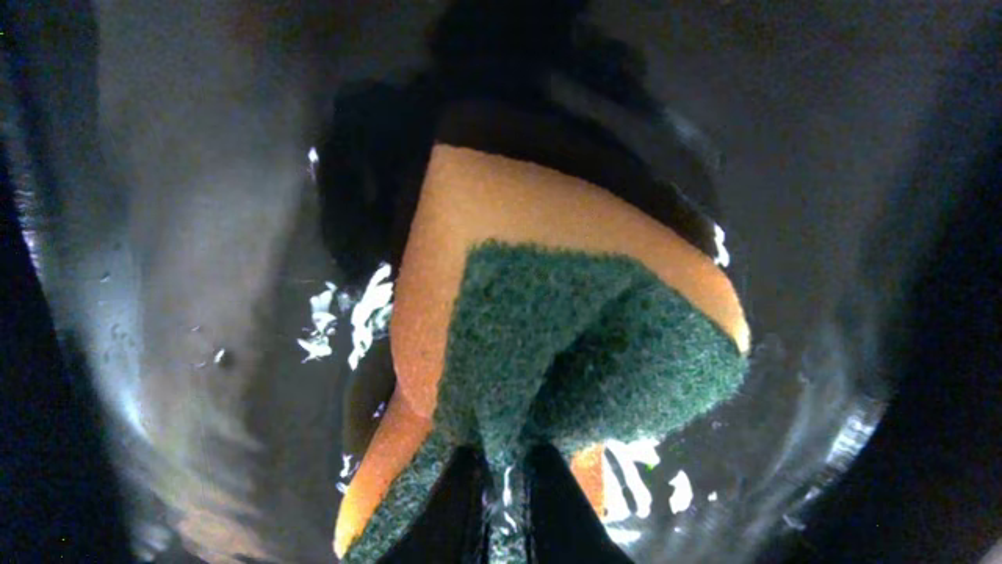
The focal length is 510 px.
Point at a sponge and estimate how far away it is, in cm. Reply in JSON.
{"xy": [569, 329], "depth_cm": 7.7}
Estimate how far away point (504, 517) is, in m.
0.084
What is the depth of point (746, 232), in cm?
9.8
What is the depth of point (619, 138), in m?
0.086
